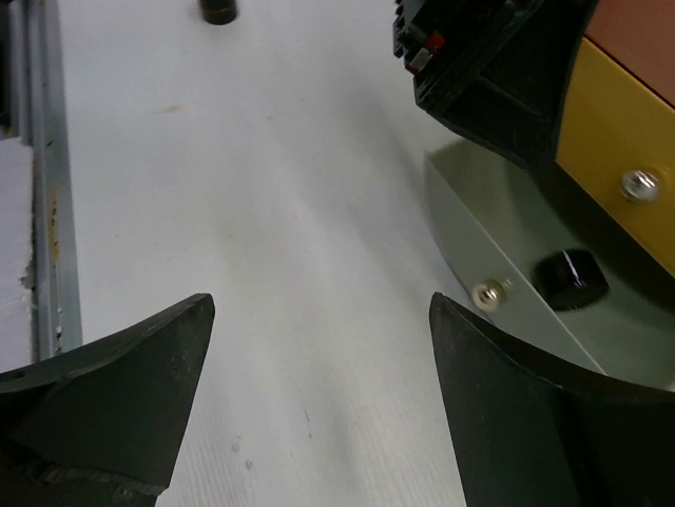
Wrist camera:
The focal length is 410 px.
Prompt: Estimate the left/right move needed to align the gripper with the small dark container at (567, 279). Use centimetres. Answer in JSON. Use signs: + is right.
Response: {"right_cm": 17.8}

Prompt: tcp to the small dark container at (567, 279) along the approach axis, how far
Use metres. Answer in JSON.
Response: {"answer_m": 0.103}

